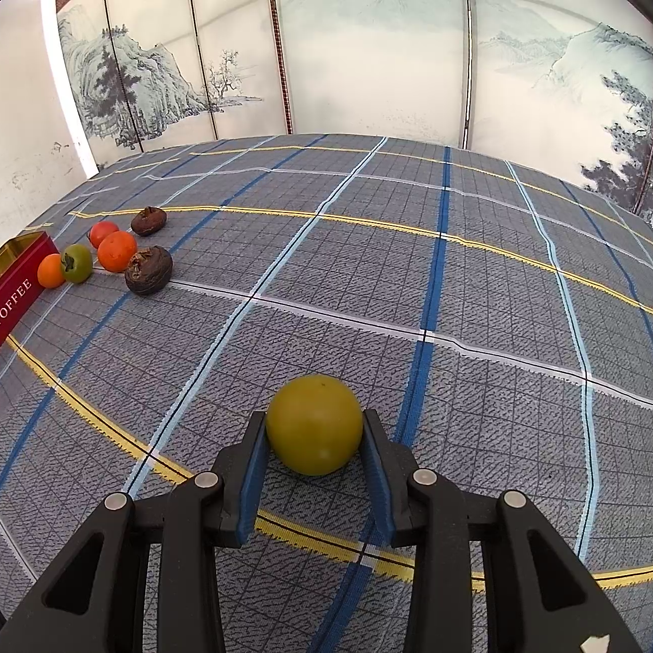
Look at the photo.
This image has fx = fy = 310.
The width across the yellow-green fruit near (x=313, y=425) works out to 3.3 centimeters.
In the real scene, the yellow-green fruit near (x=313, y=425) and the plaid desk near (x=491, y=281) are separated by 16.3 centimeters, point to point.
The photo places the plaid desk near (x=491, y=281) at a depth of 18.2 centimeters.
